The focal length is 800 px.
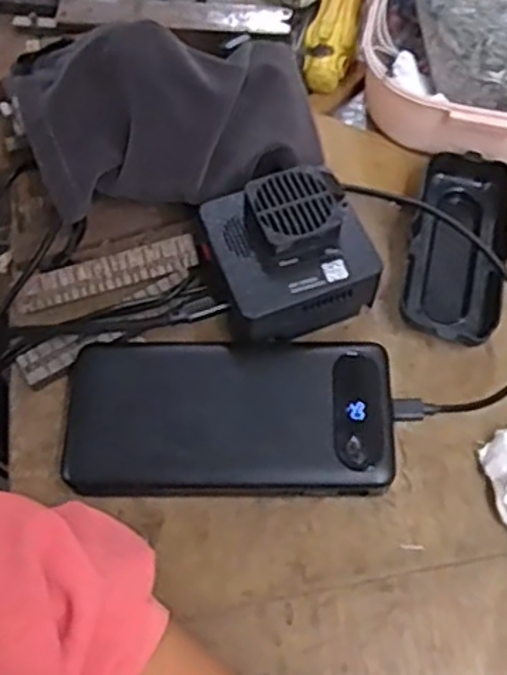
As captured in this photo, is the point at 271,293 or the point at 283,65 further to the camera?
the point at 283,65

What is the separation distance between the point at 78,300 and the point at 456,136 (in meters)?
0.23

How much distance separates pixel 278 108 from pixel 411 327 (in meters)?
0.14

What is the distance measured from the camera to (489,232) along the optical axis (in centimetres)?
43.6

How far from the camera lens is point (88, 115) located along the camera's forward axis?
392mm

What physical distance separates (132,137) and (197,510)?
0.19 m

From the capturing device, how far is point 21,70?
39.5 cm

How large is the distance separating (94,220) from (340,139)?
15.0 cm

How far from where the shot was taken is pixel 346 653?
365 mm

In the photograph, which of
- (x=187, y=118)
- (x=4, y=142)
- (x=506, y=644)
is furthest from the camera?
(x=4, y=142)

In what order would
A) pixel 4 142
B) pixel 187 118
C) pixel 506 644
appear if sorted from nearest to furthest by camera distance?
1. pixel 506 644
2. pixel 187 118
3. pixel 4 142

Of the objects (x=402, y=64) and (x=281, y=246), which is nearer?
(x=281, y=246)

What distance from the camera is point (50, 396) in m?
0.42

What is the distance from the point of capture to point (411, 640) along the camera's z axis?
36.6 cm

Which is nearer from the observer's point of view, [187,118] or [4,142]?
[187,118]

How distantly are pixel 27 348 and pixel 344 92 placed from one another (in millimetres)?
242

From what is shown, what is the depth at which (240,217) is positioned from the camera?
39.8 cm

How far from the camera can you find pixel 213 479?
14.75 inches

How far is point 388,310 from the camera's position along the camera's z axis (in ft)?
1.40

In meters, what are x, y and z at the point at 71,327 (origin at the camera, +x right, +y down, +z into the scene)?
(-0.093, -0.007, 0.418)

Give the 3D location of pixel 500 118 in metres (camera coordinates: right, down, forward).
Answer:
(0.132, -0.118, 0.409)

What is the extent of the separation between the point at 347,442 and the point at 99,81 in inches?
8.39

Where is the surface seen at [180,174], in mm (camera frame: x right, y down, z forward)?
(-38, -86, 414)
